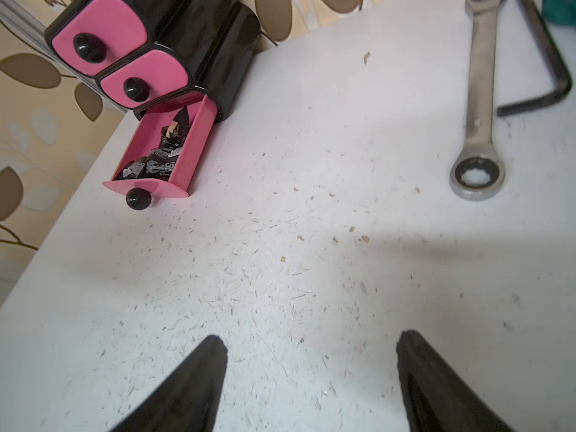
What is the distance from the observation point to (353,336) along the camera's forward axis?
171 mm

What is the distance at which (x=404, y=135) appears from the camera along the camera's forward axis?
21.8 cm

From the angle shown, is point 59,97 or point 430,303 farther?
point 59,97

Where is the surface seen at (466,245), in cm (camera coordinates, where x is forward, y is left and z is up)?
(15.8, -12.3, -1.9)

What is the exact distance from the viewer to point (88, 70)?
1.170ft

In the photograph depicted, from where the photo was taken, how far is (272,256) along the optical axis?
238mm

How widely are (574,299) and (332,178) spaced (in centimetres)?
18.2

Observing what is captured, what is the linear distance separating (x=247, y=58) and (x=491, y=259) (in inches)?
17.31

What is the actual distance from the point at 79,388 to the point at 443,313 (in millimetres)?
389

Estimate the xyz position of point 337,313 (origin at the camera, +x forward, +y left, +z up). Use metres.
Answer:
(0.184, -0.038, -0.070)

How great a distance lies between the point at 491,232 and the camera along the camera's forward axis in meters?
0.153

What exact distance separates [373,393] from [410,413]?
82 millimetres

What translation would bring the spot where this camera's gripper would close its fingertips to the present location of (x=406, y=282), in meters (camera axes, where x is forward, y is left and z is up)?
(0.072, -0.077, 0.005)

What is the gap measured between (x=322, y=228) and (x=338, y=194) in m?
0.035

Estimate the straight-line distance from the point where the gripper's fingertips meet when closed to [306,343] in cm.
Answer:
10.1

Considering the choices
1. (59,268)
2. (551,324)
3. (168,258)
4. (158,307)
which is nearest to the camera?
(551,324)

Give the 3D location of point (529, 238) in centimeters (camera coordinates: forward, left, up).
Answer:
(14.1, -15.3, -1.4)

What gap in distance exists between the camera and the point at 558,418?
109mm

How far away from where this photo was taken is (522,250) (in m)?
0.141

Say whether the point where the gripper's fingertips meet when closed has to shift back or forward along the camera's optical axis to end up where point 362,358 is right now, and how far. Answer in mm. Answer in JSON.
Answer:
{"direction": "forward", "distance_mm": 67}

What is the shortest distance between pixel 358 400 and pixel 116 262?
1.214 feet

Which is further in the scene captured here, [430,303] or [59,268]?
[59,268]

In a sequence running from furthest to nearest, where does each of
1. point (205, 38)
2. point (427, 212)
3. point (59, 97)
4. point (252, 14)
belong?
1. point (59, 97)
2. point (252, 14)
3. point (205, 38)
4. point (427, 212)

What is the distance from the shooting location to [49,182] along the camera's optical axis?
0.631 meters

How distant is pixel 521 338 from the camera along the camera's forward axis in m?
0.126

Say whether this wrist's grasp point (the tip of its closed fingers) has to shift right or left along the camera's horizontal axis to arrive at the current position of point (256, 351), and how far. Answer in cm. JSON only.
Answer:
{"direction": "left", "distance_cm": 3.4}

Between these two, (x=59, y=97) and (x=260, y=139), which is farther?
(x=59, y=97)
